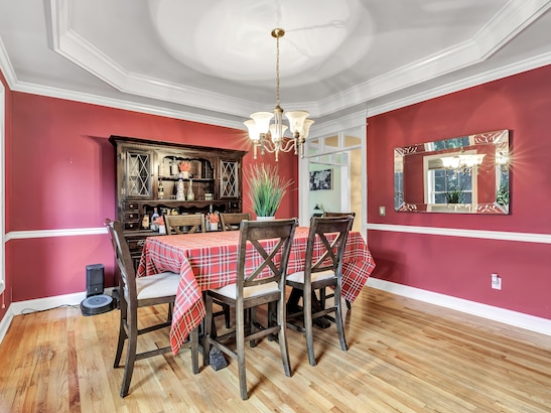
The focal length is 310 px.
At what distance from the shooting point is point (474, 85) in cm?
327

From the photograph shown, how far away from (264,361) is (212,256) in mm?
889

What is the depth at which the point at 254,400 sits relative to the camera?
1817 millimetres

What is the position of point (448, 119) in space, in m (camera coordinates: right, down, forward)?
(1.92, -0.97, 3.48)

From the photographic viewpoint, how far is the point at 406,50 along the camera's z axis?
10.1ft

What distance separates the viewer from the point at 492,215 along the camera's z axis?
317cm

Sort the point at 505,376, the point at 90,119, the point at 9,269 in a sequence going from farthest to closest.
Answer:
the point at 90,119, the point at 9,269, the point at 505,376

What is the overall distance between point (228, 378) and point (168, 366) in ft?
1.53

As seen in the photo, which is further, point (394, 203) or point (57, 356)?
point (394, 203)

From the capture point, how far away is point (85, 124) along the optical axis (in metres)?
3.56

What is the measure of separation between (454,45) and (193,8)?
2.42 meters

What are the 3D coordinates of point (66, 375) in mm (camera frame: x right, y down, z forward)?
(-1397, 1128, 2030)

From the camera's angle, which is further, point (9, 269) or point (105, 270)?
point (105, 270)

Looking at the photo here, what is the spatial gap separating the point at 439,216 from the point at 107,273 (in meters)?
3.98

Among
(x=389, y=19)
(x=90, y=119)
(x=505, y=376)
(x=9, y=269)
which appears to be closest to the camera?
(x=505, y=376)

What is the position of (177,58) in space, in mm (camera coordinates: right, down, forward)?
(-1014, -1527, 3151)

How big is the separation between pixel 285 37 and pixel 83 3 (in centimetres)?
161

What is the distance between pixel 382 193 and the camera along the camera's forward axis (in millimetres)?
4195

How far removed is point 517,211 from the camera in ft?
9.88

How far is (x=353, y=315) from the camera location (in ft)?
10.3

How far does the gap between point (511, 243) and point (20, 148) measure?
16.6ft

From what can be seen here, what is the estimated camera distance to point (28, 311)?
3172mm

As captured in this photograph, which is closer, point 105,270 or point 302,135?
point 302,135
